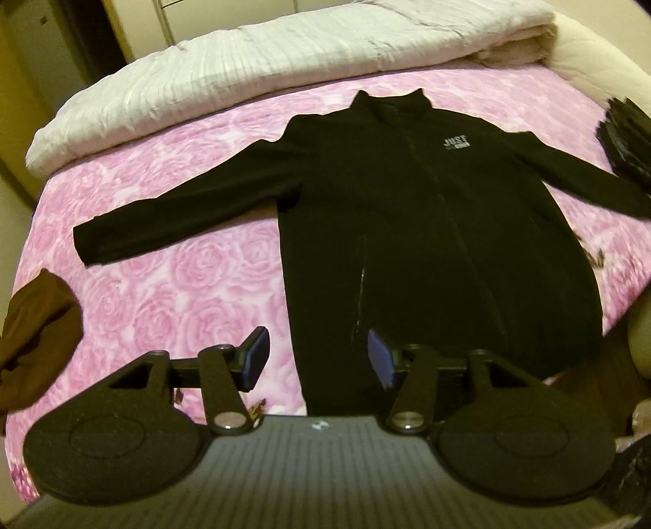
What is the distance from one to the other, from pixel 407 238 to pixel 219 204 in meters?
0.313

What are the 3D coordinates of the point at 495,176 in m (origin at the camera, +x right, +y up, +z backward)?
(0.316, 0.156, -0.474)

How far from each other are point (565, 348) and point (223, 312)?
0.480 metres

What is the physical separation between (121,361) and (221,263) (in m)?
0.221

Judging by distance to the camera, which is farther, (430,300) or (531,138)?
(531,138)

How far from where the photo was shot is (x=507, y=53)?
73.2cm

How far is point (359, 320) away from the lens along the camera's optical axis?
1.203ft

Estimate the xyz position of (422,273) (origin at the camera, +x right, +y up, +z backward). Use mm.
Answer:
(134, -14, -389)

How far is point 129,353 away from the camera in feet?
1.211

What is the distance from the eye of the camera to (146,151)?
0.631 metres

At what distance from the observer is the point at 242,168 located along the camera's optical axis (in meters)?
0.537

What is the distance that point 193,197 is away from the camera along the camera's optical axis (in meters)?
0.501

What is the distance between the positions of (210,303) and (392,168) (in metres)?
0.370

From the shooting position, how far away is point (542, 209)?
1.372 feet

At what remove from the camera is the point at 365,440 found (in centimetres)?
5.4

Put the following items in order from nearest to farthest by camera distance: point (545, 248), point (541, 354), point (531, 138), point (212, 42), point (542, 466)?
point (542, 466) → point (541, 354) → point (545, 248) → point (531, 138) → point (212, 42)

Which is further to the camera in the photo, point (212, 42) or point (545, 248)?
point (212, 42)
